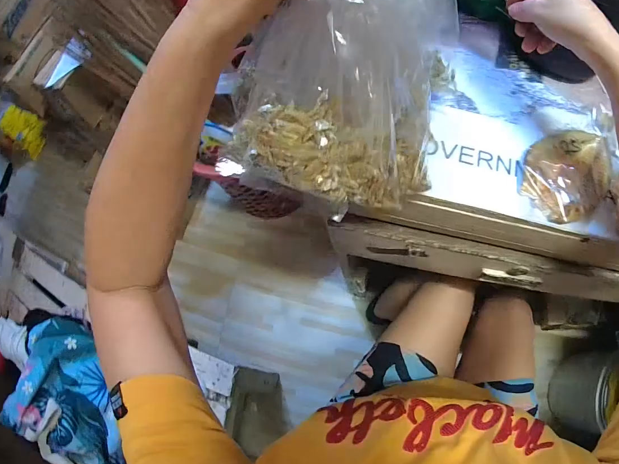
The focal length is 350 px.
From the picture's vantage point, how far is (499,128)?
304 mm

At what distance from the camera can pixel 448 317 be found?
1.678 ft

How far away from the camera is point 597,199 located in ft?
0.833

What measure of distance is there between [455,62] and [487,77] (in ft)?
0.139

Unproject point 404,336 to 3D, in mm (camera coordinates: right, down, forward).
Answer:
(145, 168, 520)

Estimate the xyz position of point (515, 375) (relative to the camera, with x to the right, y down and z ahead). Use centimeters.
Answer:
(32.0, 24.6, 45.9)

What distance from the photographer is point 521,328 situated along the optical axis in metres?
0.475

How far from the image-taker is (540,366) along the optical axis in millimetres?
868

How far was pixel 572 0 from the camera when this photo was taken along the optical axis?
162 millimetres

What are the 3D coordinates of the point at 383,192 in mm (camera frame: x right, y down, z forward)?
(50, -27, 230)

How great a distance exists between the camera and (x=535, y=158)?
0.916 feet

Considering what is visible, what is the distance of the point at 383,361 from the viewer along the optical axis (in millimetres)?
519

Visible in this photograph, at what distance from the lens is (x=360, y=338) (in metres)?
1.017
